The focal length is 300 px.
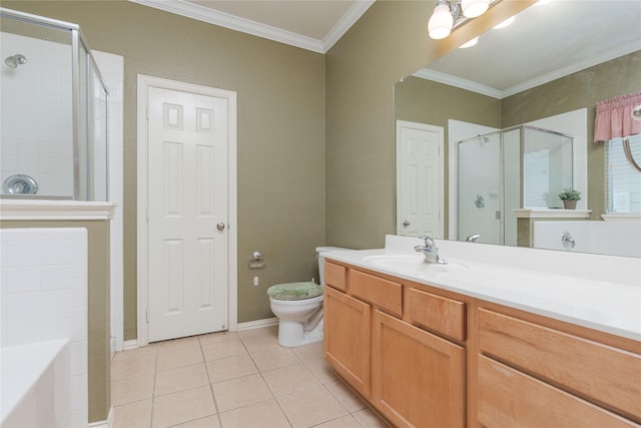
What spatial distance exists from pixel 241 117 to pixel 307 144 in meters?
0.69

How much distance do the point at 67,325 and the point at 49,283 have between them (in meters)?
0.21

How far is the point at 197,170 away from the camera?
258cm

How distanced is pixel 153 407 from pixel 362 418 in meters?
1.14

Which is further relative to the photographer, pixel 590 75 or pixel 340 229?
pixel 340 229

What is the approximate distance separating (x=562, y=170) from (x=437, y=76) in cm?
94

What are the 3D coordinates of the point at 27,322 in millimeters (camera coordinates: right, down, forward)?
(-1269, 468, 1286)

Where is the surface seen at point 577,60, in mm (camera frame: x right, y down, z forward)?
(1050, -626, 1214)

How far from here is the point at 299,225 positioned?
299cm

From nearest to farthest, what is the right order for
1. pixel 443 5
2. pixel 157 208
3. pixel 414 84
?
pixel 443 5 < pixel 414 84 < pixel 157 208

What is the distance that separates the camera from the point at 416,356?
47.8 inches

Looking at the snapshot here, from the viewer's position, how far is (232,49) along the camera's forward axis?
272cm

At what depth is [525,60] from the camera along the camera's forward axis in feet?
4.63

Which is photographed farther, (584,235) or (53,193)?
(53,193)

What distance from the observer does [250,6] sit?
251 cm

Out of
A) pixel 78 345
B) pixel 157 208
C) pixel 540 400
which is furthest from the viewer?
pixel 157 208

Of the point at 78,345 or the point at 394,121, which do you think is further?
the point at 394,121

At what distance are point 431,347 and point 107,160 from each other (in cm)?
249

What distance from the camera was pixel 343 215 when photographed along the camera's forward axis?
279 centimetres

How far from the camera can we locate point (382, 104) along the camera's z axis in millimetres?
2262

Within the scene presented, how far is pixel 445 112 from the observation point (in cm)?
181

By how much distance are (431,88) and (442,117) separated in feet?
0.70

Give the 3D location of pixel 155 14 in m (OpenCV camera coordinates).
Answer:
(-1.35, -1.64, 2.44)
